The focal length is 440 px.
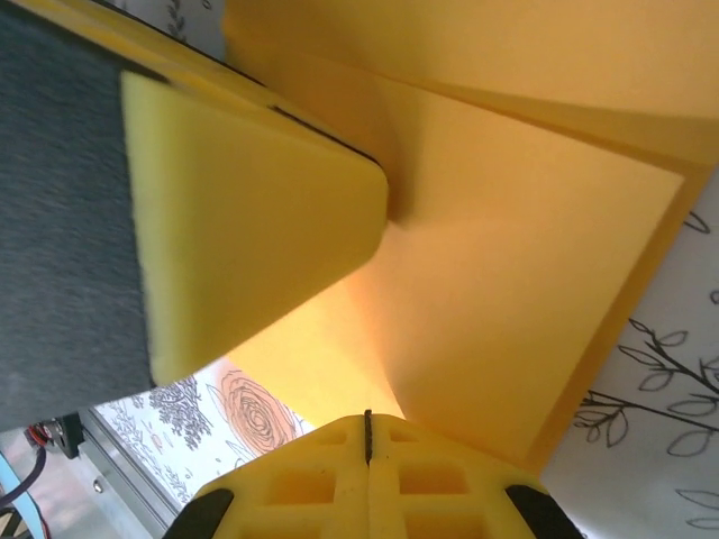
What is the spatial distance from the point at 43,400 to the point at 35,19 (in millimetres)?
40

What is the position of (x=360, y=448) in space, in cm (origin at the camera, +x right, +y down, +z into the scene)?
(0.0, 3.0, 7.4)

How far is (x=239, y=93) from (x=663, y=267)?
0.214 feet

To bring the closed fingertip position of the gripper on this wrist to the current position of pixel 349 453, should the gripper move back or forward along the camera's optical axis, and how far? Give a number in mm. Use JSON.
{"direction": "back", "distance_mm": 20}

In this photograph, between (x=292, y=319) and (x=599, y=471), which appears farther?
(x=292, y=319)

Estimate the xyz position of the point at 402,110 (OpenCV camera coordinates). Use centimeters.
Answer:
(0.7, -2.8, 7.7)

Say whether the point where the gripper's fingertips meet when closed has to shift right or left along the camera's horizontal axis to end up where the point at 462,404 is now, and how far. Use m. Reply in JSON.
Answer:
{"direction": "right", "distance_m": 0.019}

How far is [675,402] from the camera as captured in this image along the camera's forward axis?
2.61 inches

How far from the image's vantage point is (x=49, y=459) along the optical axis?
38.1 centimetres

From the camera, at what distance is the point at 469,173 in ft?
0.238

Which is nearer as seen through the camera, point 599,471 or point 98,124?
point 98,124

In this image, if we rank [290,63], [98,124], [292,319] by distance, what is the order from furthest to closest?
[292,319] → [290,63] → [98,124]

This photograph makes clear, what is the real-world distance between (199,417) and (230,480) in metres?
0.122

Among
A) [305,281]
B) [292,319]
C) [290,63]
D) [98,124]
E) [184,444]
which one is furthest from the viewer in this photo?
[184,444]

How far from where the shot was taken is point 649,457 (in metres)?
0.071

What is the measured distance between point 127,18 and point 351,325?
0.237 feet

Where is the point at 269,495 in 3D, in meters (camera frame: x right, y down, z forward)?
(-0.014, 0.033, 0.063)

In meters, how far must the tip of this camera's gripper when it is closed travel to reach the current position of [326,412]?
0.025

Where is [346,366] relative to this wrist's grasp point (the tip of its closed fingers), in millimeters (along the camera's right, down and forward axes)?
(-5, -13, 10)

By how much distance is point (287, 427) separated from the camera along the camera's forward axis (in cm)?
13.6

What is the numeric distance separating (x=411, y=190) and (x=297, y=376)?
0.213 feet

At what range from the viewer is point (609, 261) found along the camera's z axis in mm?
64

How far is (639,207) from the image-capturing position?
0.198 feet

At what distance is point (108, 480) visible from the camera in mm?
292

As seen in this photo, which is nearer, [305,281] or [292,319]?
[305,281]

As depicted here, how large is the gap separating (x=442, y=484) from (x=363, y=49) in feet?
0.249

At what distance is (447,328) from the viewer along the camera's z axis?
8.5 centimetres
